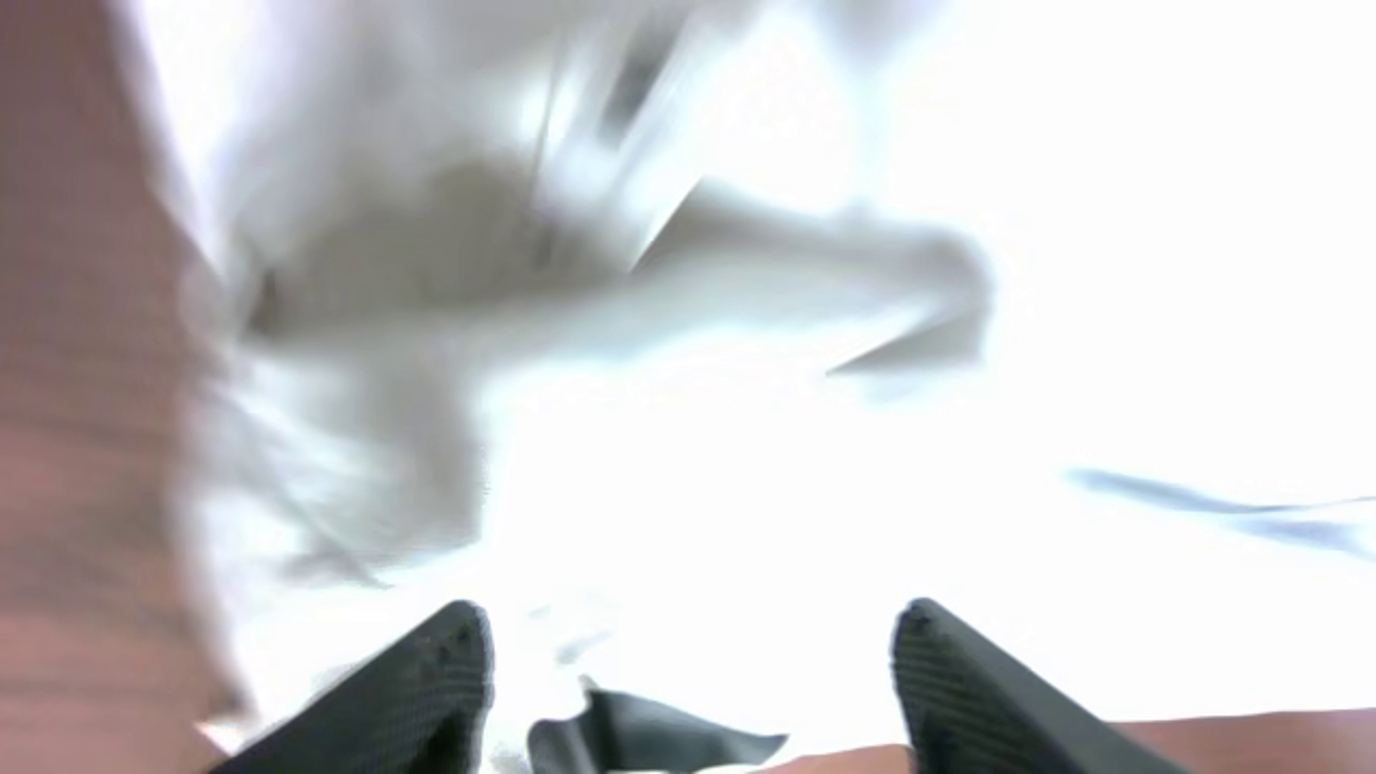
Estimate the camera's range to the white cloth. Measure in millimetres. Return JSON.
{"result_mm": 150}
